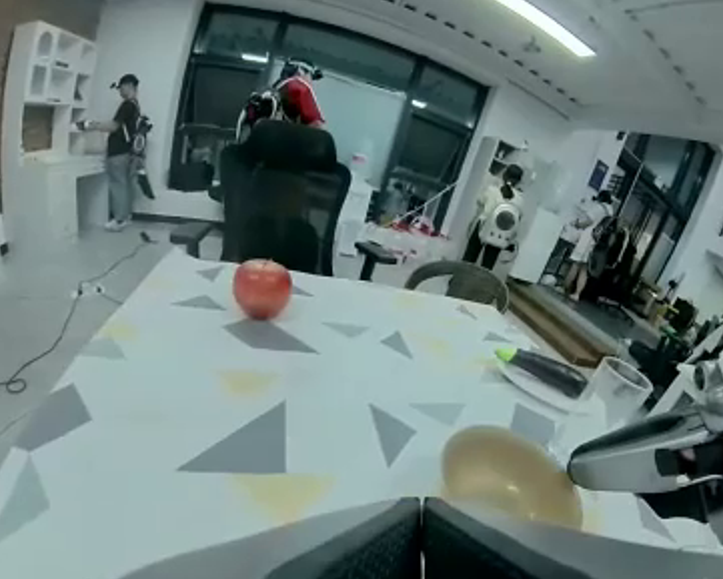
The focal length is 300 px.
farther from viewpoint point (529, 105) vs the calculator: Not in this picture.
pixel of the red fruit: (263, 291)
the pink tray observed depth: Can't see any pink tray.
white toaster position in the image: White toaster not visible.
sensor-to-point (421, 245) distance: 12.1 feet.
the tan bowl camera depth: 0.7 feet.
